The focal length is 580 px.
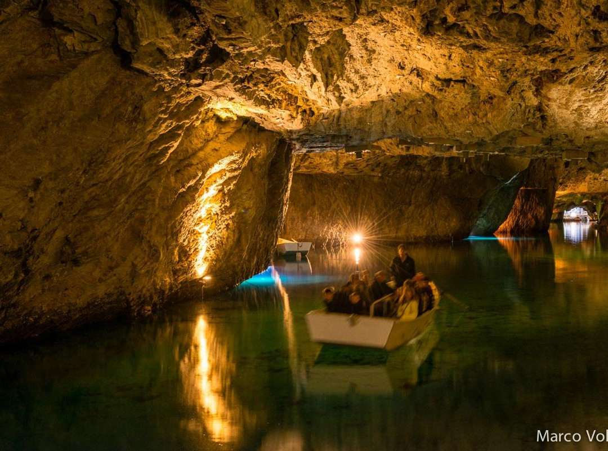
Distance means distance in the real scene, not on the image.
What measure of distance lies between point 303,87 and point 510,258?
45.3 ft

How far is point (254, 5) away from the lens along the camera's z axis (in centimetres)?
689

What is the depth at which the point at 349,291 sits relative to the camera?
822 centimetres

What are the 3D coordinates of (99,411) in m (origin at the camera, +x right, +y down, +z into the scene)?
(-2.08, 1.89, 5.92)

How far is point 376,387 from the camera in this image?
650 centimetres

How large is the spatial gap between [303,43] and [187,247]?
5.17m

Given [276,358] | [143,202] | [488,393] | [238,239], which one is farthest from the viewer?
[238,239]

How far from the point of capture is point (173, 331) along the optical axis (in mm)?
9562

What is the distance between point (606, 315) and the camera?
10125mm

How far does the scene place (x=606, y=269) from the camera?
1698 centimetres

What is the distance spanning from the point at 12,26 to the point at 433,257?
17.2 metres

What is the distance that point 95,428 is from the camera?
549 cm

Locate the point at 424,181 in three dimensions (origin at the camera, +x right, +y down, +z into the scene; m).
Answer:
(5.94, -2.20, 28.69)

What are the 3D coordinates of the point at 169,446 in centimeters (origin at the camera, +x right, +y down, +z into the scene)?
(-116, 191, 502)

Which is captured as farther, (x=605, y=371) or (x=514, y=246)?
(x=514, y=246)

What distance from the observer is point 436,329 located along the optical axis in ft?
30.8

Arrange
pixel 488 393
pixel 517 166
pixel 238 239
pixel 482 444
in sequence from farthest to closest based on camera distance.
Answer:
pixel 517 166
pixel 238 239
pixel 488 393
pixel 482 444

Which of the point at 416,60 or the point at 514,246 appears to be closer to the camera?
the point at 416,60

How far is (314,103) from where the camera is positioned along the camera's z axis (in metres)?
10.8

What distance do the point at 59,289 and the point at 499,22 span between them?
24.1 feet

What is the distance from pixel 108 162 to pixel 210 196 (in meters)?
3.59

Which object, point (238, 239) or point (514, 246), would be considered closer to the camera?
point (238, 239)

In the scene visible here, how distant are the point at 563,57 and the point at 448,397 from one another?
512 cm
